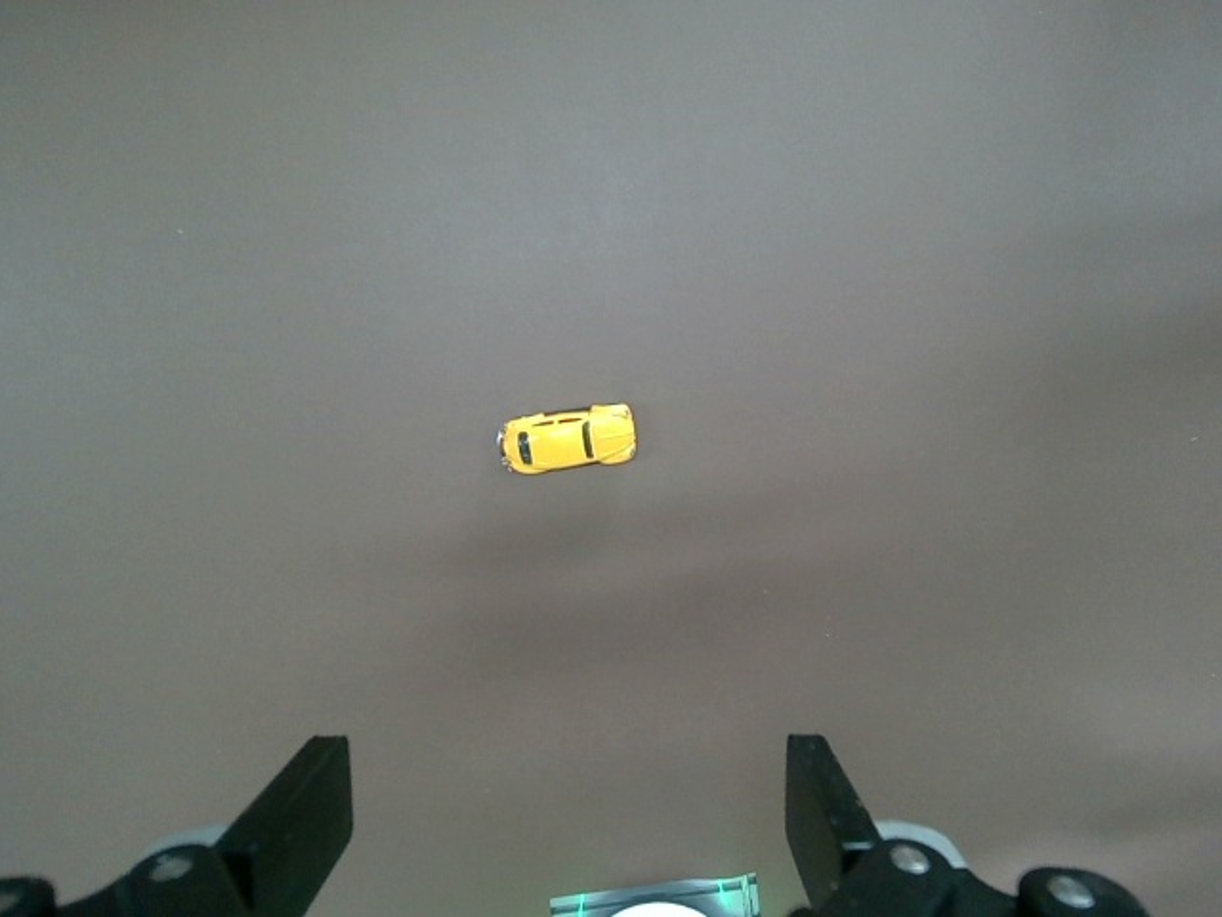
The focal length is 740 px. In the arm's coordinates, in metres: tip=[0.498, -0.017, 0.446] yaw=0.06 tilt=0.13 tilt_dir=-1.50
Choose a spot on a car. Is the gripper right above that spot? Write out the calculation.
Car: pixel (596, 434)
Going straight down, the gripper lands at: (602, 430)
Error right in the image: about -0.004 m
Error up in the image: about -0.004 m
Image right, in the arm's axes = (cos(yaw), sin(yaw)) = (cos(0.06), sin(0.06)) = (0.998, 0.060)
Image up, in the arm's axes = (-sin(yaw), cos(yaw)) = (-0.060, 0.998)
Move = error right * image right + error up * image up = -0.004 * (0.998, 0.060) + (-0.004) * (-0.060, 0.998) = (-0.004, -0.004) m
New position = tip + move = (0.498, -0.017) + (-0.004, -0.004) = (0.494, -0.021) m
Distance to move = sqrt((-0.004)^2 + (-0.004)^2) = 0.006 m
Lined up (within 0.02 m)? 0.006 < 0.02, so yes
